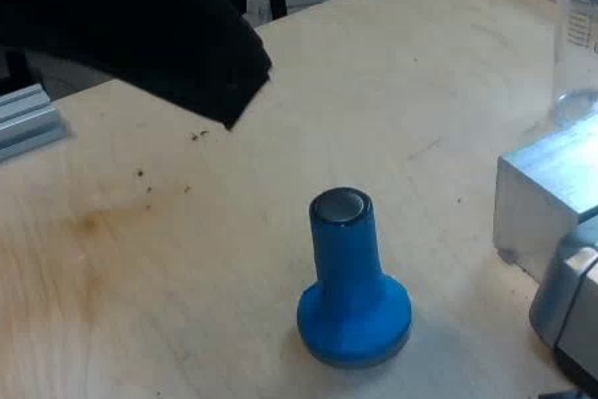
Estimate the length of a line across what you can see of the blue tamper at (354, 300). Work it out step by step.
Actual size ≈ 7.5 cm
Opposite edges: (354, 190), (354, 366)
Size in pixels = 366 − 190 = 176 px
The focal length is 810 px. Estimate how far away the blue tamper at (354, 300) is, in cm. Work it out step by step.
Depth = focal length × actual size / size in pixels = 810 × 7.5 / 176 = 34.5 cm
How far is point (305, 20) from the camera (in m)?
0.581
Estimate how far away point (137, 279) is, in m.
0.407
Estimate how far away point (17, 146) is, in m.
0.502
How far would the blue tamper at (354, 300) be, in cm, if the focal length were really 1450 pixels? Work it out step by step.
Depth = focal length × actual size / size in pixels = 1450 × 7.5 / 176 = 61.8 cm
